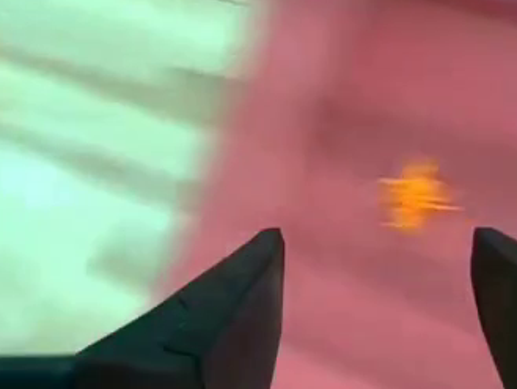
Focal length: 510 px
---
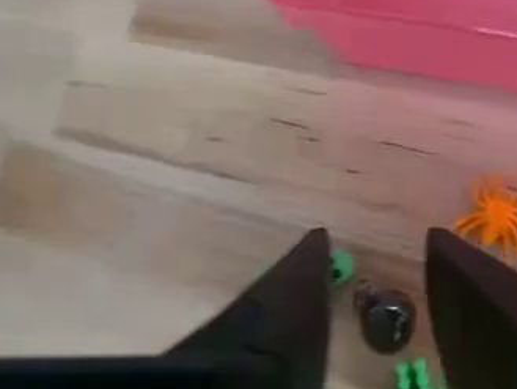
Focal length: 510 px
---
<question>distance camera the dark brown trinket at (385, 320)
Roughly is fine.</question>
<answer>17 centimetres</answer>
